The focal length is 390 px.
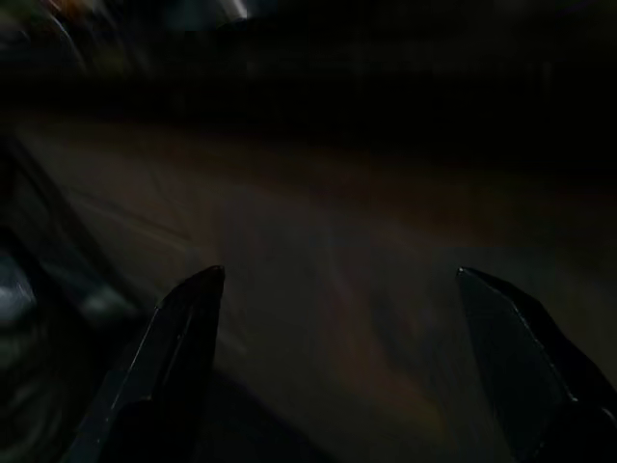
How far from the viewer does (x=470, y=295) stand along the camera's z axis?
0.103 meters

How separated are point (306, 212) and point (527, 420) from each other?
0.818ft

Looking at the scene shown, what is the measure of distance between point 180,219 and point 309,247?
22.5 centimetres

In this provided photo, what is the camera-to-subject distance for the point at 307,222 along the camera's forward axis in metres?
0.324

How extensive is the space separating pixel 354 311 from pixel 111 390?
30.7cm

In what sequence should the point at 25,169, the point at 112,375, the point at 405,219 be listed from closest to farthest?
the point at 112,375 → the point at 405,219 → the point at 25,169

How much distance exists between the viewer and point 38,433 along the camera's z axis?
0.842m

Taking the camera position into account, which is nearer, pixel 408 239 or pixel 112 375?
pixel 112 375

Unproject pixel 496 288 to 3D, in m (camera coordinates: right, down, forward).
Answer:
(0.044, 0.015, 0.091)

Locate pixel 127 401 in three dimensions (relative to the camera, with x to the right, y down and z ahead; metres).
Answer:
(-0.029, 0.029, 0.064)

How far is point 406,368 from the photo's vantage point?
360 millimetres

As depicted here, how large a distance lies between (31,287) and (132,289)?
0.821 feet

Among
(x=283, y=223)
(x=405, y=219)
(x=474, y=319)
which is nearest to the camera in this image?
(x=474, y=319)

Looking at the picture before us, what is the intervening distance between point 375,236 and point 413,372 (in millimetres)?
155

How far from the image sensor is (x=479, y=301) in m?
0.098

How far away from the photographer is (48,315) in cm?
91.3

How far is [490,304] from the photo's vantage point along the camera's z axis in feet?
0.305

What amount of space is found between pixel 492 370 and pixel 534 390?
0.017m

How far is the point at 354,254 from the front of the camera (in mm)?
308

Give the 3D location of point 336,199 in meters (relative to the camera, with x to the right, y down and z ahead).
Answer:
(0.021, -0.017, 0.283)

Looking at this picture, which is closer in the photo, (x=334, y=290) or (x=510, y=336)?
(x=510, y=336)

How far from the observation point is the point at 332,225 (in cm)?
30.4
